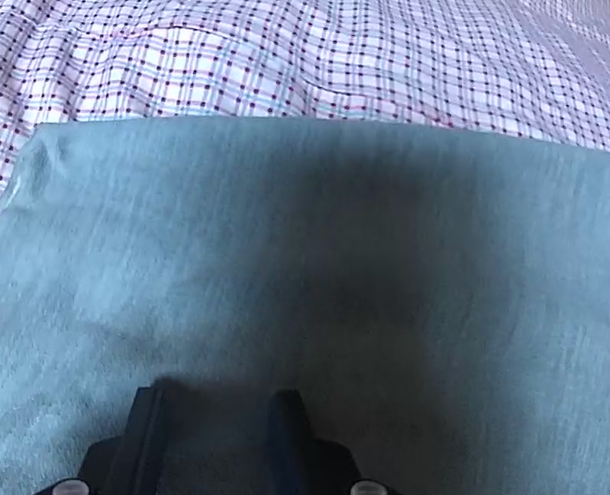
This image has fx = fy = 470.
Work out which of point x=501, y=124 and point x=344, y=475 is closer to the camera. Answer in a sentence.
Of point x=501, y=124 and point x=344, y=475, the shallower in depth is point x=344, y=475.

What is the distance between the camera and point x=447, y=136? Answer in a sentence.
The camera's distance to point x=447, y=136 comes out to 16.3 cm.

closest to cam between point x=547, y=342 and point x=274, y=56? Answer in a sentence.
Comparing point x=547, y=342 with point x=274, y=56, the nearer to the camera is point x=547, y=342.

what's the real distance point x=344, y=475 to point x=501, y=124
Answer in a sentence.
The actual distance between point x=344, y=475 and point x=501, y=124 is close to 15.7 cm.

19 cm — is point x=52, y=374 closer than that to the camera?
Yes

Depth to point x=574, y=191, please. Answer in a sentence.
The z-distance from the camera to point x=574, y=191 is 15.8 cm.

